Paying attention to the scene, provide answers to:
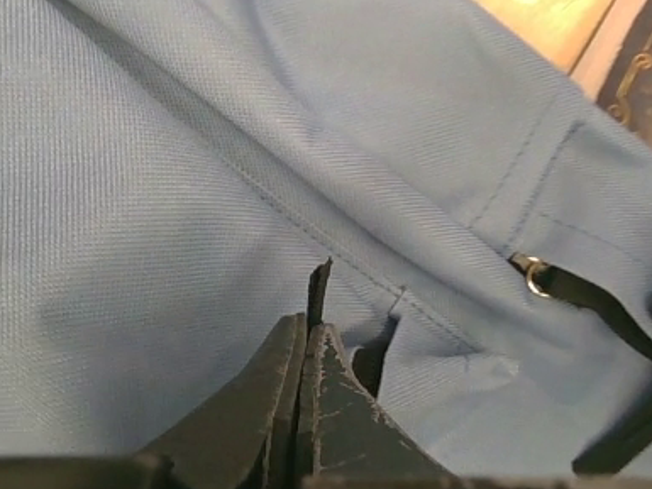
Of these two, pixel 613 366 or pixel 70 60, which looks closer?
pixel 70 60

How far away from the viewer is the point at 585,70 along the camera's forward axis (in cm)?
25.2

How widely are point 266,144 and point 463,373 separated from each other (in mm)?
90

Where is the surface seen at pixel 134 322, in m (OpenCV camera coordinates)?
(-0.048, 0.019, 0.166)

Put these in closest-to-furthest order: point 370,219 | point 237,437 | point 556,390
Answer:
point 237,437 → point 370,219 → point 556,390

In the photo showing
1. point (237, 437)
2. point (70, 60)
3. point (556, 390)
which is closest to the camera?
point (237, 437)

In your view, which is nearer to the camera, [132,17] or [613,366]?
[132,17]

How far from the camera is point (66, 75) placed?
0.524 feet

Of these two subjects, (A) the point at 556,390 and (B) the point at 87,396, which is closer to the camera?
(B) the point at 87,396

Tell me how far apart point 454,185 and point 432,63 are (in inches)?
1.38

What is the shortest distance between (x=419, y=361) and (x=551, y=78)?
92 mm

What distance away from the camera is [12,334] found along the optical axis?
15.7cm

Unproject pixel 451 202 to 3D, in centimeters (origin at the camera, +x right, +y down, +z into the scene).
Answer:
(3.6, -1.2, 18.9)

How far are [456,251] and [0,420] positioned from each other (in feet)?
0.412

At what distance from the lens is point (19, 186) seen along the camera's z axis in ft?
0.508

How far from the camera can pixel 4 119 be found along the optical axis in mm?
155

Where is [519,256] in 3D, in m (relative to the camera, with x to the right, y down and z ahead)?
(0.057, 0.003, 0.194)

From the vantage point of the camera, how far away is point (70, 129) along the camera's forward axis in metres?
0.158

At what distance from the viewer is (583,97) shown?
0.639 ft

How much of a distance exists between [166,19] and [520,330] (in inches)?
5.29

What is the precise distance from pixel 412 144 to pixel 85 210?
0.290 feet

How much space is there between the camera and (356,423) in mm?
87

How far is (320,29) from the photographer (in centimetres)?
18.0
